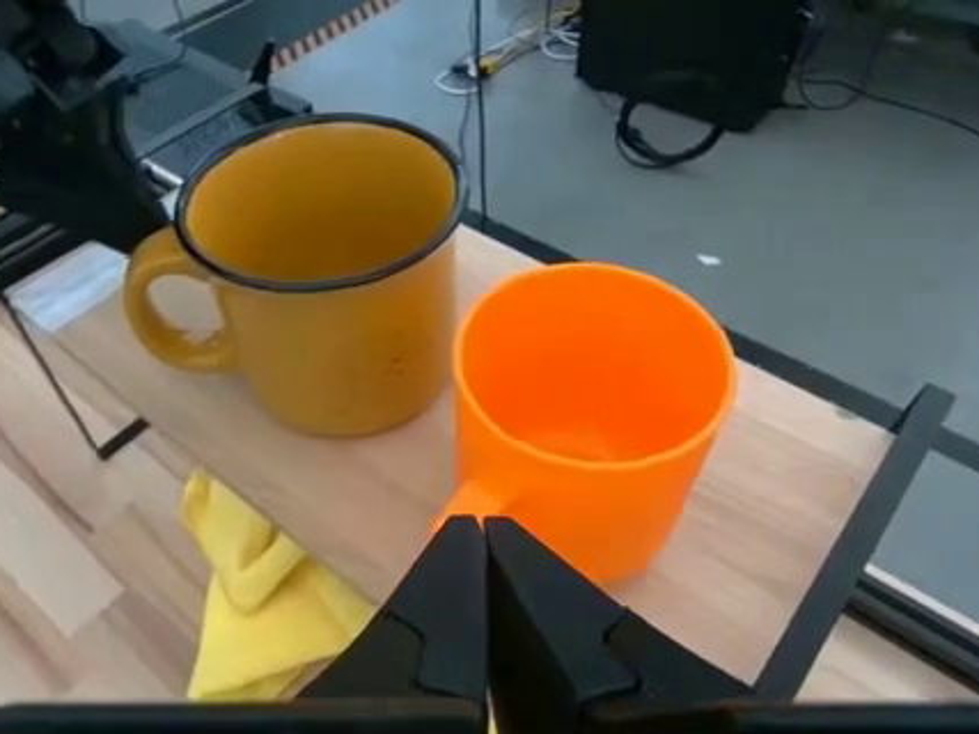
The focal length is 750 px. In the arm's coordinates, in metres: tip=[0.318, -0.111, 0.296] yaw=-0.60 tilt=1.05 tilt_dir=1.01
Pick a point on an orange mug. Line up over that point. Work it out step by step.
Orange mug: at (594, 414)
Going straight down, the gripper lands: below the image
Error right in the image ~ 0.048 m
Error up in the image ~ 0.136 m
Image right, in the arm's axes = (cos(yaw), sin(yaw)) = (cos(-0.60), sin(-0.60)) = (0.825, -0.565)
Image up, in the arm's axes = (-sin(yaw), cos(yaw)) = (0.565, 0.825)
Move = error right * image right + error up * image up = 0.048 * (0.825, -0.565) + 0.136 * (0.565, 0.825) = (0.116, 0.085) m
Goal = tip + move = (0.318, -0.111) + (0.116, 0.085) = (0.434, -0.026) m
Distance to move = sqrt(0.116**2 + 0.085**2) = 0.144 m
Lined up to begin with (within 0.02 m)? 0.144 >= 0.02, so no
